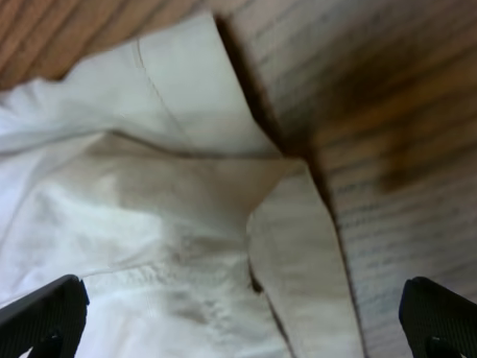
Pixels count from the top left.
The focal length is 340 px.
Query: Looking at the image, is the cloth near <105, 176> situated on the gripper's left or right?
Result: left
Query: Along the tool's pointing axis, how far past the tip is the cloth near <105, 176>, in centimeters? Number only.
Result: 5.4
